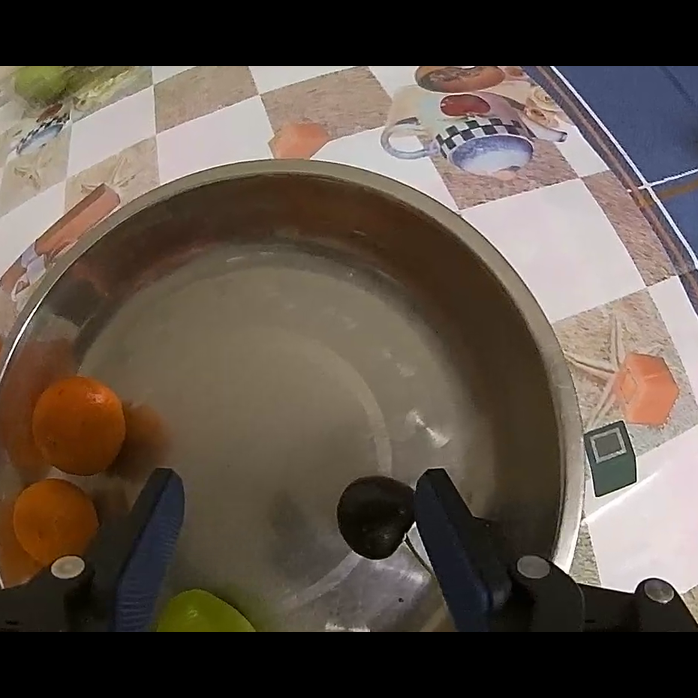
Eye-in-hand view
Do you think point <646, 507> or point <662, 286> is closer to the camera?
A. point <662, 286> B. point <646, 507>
B
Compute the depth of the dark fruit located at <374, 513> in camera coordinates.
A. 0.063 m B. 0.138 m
B
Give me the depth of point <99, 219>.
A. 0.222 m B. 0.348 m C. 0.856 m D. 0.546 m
A
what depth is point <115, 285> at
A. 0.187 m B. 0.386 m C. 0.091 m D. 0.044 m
A
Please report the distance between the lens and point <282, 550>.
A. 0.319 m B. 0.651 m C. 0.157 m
C
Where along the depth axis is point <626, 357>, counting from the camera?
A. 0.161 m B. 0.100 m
A
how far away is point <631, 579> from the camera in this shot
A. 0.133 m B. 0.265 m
A
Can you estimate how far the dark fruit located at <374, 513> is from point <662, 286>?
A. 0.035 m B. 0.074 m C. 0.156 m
C
